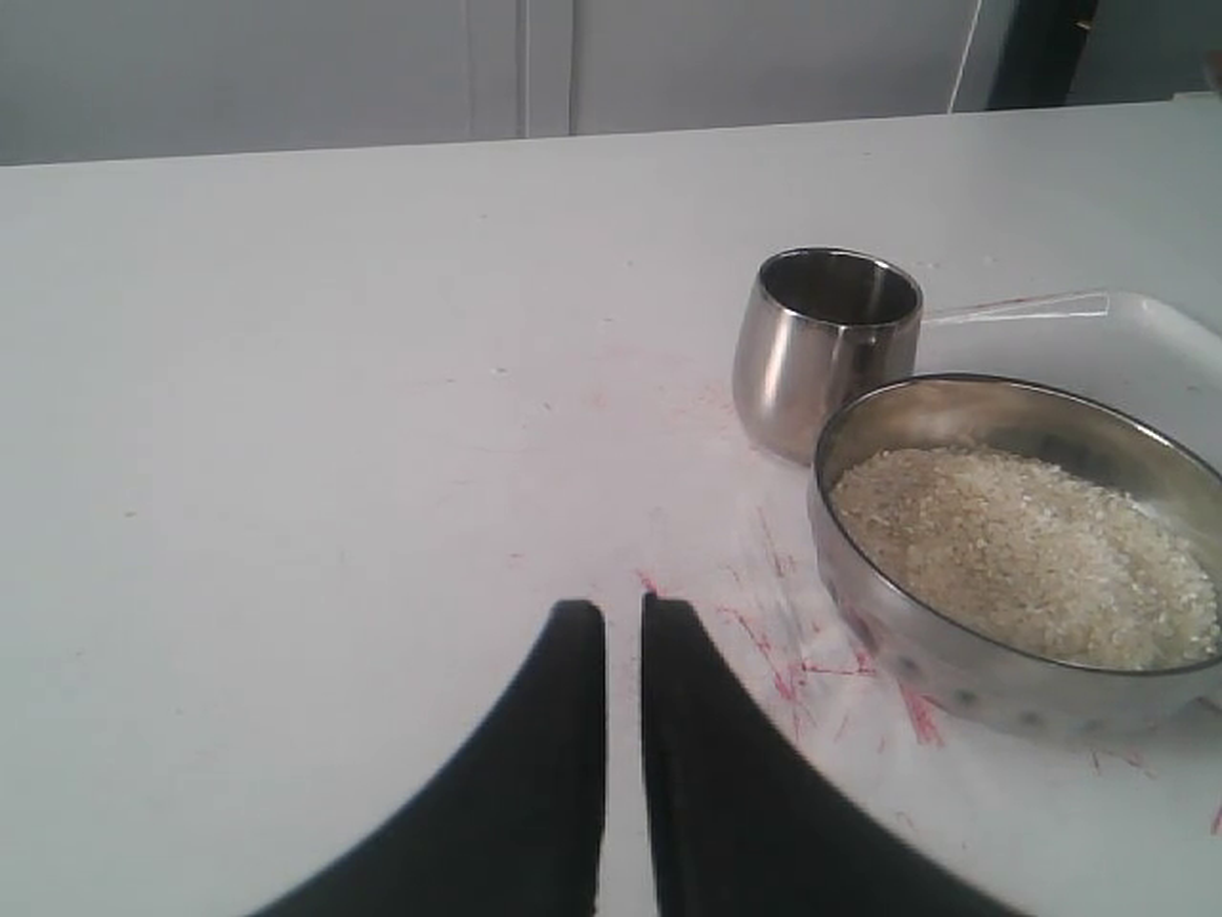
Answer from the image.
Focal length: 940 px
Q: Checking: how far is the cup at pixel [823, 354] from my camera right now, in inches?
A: ~16.8in.
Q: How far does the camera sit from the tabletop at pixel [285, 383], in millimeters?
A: ~505mm.
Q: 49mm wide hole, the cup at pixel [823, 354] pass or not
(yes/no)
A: No.
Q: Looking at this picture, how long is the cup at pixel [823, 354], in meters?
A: ~0.111m.
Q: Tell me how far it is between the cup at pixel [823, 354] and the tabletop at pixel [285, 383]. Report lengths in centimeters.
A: ~28.2cm.
